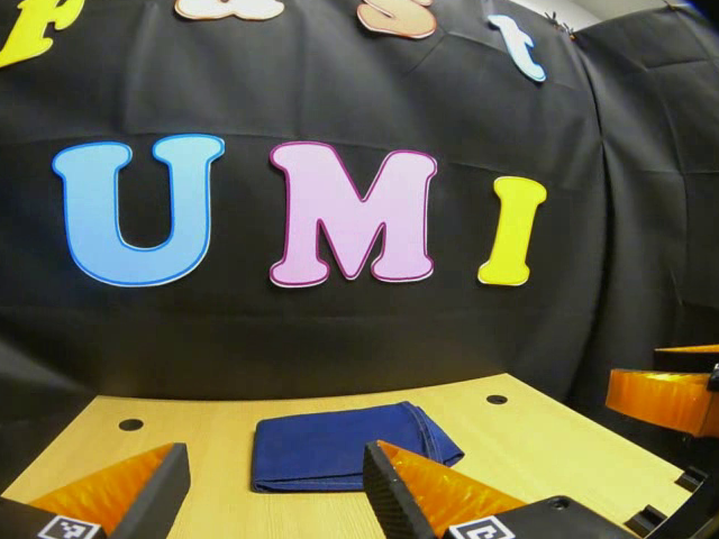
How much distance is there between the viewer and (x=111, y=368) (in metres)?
0.568

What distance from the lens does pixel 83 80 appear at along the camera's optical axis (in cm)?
44.0

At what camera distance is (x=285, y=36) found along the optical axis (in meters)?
0.549

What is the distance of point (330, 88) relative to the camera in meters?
0.595

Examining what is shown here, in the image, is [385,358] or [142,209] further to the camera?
[385,358]

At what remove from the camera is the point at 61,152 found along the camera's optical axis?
1.500 ft

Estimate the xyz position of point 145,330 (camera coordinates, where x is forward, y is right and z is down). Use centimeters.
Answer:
(58.1, -40.0, 13.1)

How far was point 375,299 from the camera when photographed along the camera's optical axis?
70.6 cm

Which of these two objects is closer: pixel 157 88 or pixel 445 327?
pixel 157 88

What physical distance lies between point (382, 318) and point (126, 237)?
1.699ft

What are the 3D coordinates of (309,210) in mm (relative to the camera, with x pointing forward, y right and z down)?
(629, -86, -120)

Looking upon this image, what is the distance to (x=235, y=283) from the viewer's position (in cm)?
61.5

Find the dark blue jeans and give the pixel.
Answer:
(338, 448)

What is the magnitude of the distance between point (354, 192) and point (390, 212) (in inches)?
3.19

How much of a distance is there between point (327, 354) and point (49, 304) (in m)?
0.578

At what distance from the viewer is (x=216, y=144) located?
55.2 cm

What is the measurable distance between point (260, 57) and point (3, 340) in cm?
85.9
